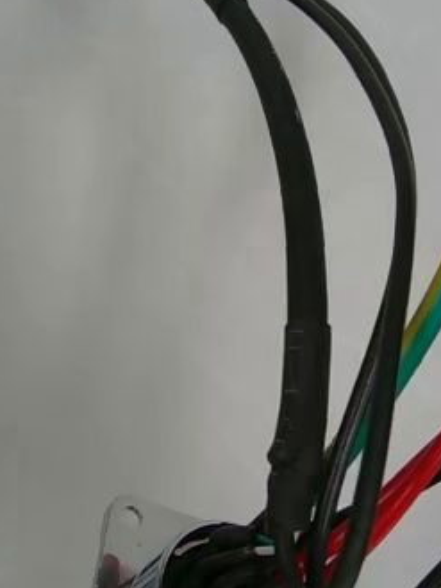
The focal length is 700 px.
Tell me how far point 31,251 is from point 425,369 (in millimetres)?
150

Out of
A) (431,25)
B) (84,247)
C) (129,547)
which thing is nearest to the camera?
(129,547)

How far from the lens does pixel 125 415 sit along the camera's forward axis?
0.906 feet

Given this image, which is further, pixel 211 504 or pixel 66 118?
pixel 211 504

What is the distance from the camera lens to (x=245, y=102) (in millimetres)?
226

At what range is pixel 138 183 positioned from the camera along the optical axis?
9.41 inches

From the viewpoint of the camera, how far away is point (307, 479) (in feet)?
0.273

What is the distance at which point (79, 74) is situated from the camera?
0.743 feet

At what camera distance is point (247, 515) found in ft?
0.950

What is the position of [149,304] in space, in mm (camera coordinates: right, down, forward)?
(-26, 4, 256)

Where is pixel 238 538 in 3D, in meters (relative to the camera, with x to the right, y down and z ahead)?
(0.002, 0.032, 0.092)

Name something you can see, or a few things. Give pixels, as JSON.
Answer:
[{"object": "wire harness", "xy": [307, 322]}]

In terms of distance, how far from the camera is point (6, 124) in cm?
23.5

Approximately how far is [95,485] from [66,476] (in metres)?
0.012

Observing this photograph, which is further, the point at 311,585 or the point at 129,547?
the point at 129,547

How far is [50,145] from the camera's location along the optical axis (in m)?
0.236

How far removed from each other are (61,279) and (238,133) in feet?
0.274

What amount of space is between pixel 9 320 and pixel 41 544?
0.109m
